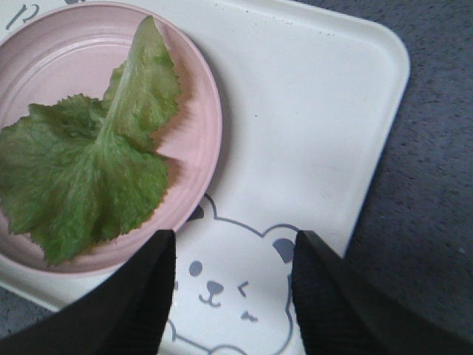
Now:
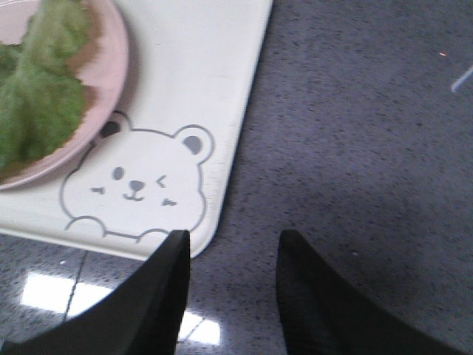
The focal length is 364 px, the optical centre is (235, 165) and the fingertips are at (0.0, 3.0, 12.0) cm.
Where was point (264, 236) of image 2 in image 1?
out of view
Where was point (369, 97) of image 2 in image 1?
out of view
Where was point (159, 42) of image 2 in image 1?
[257, 113]
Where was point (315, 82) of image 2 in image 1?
[451, 192]
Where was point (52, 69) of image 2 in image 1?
[135, 142]
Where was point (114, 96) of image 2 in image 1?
[200, 176]
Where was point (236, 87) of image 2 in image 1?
[347, 184]
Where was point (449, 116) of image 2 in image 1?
out of view
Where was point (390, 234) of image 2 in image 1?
out of view
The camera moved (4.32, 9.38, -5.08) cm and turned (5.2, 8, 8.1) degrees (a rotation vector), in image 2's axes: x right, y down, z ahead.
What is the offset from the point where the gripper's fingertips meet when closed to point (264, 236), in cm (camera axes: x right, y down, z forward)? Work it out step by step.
Same point in image 1: out of view, so can't triangulate
Estimated depth ≈ 27.6 cm
Right of the camera = (x - centre x) · depth / focal length = (264 - 235) · 27.6 / 364 = 2.2 cm
Down from the camera = (y - centre y) · depth / focal length = (236 - 165) · 27.6 / 364 = 5.4 cm
From the fingertips = (right, down, depth) - fingertips = (2.2, 5.4, 27.6) - (0.0, 3.0, 12.0) = (2.2, 2.4, 15.6) cm
Would closing now pinch that exact spot? no
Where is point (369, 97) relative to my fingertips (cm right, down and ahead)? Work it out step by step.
Same point in image 1: out of view, so can't triangulate
Estimated depth ≈ 30.7 cm
Right of the camera = (x - centre x) · depth / focal length = (369 - 235) · 30.7 / 364 = 11.3 cm
Down from the camera = (y - centre y) · depth / focal length = (97 - 165) · 30.7 / 364 = -5.7 cm
From the fingertips = (right, down, depth) - fingertips = (11.3, -5.7, 30.7) - (0.0, 3.0, 12.0) = (11.3, -8.7, 18.7) cm
Would closing now pinch that exact spot? no
